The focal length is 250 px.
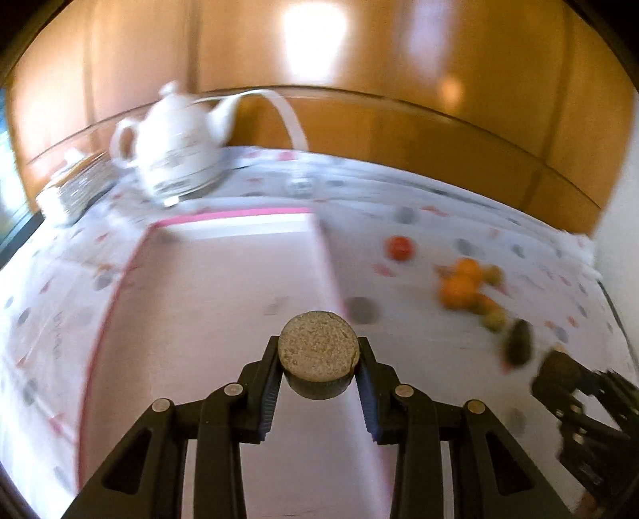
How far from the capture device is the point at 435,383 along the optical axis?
0.16m

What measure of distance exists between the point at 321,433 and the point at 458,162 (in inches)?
19.71

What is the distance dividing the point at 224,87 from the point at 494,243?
55.4cm

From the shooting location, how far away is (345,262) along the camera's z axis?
0.25 m

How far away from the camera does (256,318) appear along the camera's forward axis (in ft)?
0.62

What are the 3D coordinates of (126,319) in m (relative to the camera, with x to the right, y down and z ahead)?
(-0.167, 0.037, 0.165)

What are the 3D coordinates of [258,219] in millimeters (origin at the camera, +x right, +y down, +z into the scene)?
(-64, -64, 257)

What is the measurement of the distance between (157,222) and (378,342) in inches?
10.21

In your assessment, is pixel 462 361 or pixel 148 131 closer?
pixel 462 361

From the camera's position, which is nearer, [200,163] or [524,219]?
[200,163]

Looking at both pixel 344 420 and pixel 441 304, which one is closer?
pixel 344 420

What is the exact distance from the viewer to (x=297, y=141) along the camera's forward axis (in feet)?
1.35

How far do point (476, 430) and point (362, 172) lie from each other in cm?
42.8

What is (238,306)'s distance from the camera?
195 millimetres

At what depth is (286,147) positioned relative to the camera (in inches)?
16.60

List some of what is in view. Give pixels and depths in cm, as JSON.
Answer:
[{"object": "pink-rimmed white tray", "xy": [223, 279], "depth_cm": 21.5}, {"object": "white teapot", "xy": [180, 143], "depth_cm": 26.6}]

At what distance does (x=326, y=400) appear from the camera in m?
0.15

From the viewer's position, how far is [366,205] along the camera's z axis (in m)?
0.32
